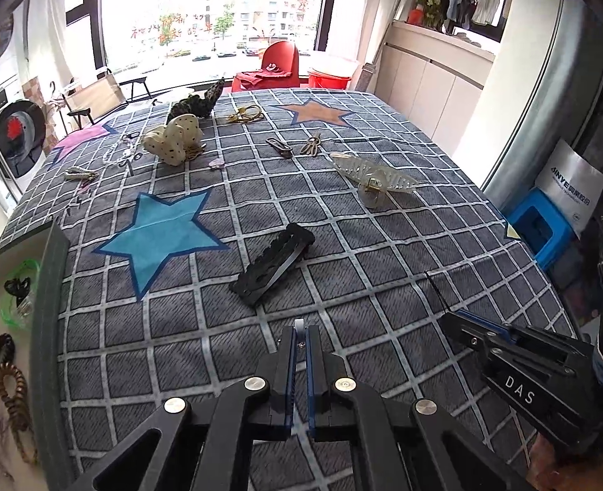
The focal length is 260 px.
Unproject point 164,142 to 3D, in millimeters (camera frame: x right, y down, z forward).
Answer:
(-157, -123, 253)

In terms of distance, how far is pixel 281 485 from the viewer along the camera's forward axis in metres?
0.101

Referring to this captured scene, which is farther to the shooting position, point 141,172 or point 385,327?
point 141,172

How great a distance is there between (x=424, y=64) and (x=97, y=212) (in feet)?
6.260

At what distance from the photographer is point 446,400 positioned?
0.141m

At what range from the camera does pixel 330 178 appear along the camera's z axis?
28.1 cm

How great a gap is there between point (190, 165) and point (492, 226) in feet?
1.292

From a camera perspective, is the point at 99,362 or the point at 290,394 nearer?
the point at 290,394

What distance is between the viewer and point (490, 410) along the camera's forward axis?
5.23 inches

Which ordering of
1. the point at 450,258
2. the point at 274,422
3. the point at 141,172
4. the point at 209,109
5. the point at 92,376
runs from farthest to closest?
1. the point at 209,109
2. the point at 141,172
3. the point at 450,258
4. the point at 92,376
5. the point at 274,422

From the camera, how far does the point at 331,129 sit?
37.2cm

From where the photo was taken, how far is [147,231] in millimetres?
211

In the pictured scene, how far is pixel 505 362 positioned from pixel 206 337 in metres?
0.181

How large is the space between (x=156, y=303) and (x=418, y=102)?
1.906m

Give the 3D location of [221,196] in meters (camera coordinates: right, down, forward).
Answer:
(-0.079, -0.049, 0.247)

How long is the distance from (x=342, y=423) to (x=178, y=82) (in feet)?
7.330

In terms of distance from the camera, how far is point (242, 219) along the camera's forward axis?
23.0 centimetres

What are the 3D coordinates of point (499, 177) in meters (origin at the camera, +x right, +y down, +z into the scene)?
(0.856, -0.317, 0.852)

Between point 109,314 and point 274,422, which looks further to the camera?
point 109,314

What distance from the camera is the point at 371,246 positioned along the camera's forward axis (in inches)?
8.81

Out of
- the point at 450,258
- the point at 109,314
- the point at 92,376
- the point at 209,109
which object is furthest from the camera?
the point at 209,109

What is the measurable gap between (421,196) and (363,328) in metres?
0.194

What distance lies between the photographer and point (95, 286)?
16.9cm
